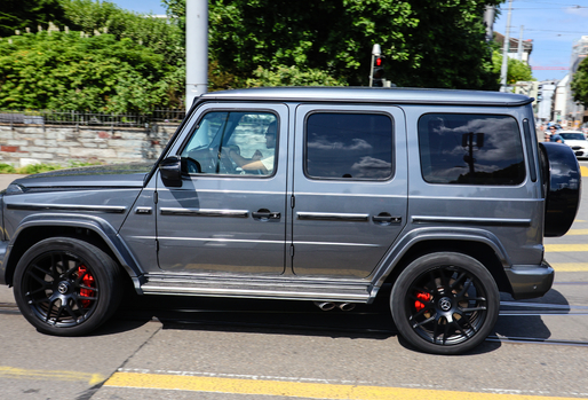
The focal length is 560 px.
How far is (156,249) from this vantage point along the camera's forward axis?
170 inches

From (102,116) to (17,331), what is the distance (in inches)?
434

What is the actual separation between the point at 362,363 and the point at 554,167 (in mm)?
2115

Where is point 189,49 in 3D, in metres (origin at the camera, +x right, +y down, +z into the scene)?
(-1.75, -2.51, 9.43)

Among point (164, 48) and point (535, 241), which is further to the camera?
point (164, 48)

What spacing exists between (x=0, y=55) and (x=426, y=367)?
622 inches

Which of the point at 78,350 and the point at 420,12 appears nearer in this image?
the point at 78,350

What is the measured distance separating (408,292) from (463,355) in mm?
655

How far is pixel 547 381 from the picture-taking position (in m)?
3.78

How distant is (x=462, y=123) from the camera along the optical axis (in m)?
4.12

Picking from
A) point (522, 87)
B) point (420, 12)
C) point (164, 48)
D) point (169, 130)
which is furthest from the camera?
point (164, 48)

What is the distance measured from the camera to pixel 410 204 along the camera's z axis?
411cm

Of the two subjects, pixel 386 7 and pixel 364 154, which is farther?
pixel 386 7

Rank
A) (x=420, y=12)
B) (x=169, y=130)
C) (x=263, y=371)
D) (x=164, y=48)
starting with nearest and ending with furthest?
(x=263, y=371), (x=169, y=130), (x=420, y=12), (x=164, y=48)

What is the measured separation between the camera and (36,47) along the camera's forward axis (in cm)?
1582

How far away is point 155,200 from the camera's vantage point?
428 centimetres

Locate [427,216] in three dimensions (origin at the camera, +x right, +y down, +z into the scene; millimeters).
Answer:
(982, 118, 4104)

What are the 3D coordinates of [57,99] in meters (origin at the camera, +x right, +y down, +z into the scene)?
(-6.28, -2.68, 15.08)

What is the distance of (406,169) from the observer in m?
4.12

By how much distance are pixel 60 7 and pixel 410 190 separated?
1013 inches

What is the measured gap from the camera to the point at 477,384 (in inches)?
146

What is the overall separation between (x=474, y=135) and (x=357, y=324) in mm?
1860

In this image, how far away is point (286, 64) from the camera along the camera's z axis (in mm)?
17850
